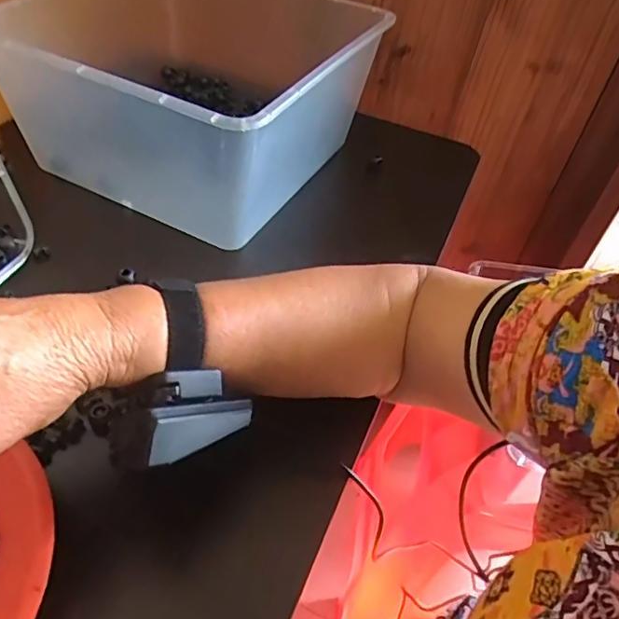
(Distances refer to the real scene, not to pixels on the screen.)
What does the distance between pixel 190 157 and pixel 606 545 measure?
1.131ft

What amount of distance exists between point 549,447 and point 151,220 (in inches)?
15.01

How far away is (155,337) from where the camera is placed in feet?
0.863

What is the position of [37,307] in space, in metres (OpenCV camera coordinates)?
(-0.121, -0.001, 0.236)

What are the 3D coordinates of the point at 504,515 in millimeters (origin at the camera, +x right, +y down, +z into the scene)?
(228, 241, 650)

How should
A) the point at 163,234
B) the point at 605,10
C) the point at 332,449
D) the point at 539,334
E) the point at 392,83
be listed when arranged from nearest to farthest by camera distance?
the point at 539,334 → the point at 332,449 → the point at 163,234 → the point at 605,10 → the point at 392,83

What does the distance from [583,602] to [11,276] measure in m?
0.441

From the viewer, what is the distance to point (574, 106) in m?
0.730

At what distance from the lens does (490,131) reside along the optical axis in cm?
78.0

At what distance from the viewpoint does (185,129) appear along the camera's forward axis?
376mm

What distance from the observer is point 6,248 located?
1.389 feet

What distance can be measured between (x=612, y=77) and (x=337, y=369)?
1.973ft

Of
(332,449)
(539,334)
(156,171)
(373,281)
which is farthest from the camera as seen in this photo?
(156,171)

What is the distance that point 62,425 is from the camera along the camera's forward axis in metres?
0.339

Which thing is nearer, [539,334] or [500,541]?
[539,334]

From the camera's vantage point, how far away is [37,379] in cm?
22.1

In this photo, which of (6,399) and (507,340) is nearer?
(6,399)

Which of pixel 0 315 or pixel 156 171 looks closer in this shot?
pixel 0 315

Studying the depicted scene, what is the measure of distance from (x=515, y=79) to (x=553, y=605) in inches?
25.03

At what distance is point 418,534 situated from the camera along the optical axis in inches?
33.07

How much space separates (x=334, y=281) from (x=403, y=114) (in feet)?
1.711

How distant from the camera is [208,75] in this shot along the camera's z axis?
652mm

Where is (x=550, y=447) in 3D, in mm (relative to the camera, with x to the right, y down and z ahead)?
(112, 64, 256)
